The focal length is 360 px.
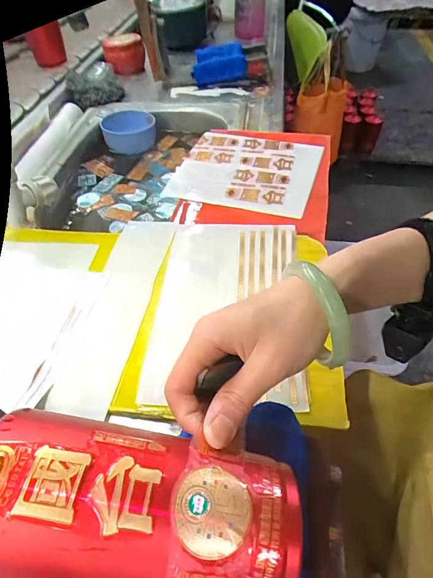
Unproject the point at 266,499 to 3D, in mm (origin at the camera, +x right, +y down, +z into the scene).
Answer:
(25, 106, 182)

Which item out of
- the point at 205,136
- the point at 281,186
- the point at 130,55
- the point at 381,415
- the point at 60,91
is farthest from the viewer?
the point at 130,55

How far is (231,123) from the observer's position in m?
0.72

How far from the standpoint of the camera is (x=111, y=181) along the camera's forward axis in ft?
2.21

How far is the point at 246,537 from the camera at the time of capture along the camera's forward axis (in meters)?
0.17

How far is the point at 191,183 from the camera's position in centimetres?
55.9

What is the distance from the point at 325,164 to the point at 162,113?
1.353 feet

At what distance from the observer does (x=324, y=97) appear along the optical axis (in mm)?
972

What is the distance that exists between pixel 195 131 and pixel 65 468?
807 mm

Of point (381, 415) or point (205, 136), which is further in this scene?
point (205, 136)

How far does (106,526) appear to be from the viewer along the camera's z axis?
16.4 centimetres

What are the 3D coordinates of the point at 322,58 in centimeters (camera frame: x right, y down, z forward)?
(28.6, -62.2, 97.4)

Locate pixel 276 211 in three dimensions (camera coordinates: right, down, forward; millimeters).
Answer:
(84, -109, 509)

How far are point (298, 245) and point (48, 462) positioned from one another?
353 mm

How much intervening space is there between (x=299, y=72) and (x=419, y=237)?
3.517 feet

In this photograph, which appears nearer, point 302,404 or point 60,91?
point 302,404

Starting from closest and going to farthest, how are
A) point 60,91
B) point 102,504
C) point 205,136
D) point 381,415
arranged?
point 102,504 → point 381,415 → point 205,136 → point 60,91

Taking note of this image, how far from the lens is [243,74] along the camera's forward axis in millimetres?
837

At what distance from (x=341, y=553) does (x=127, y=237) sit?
0.35 metres

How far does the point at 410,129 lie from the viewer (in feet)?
7.91

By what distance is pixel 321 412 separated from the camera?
310mm

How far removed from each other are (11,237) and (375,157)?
201.0 cm
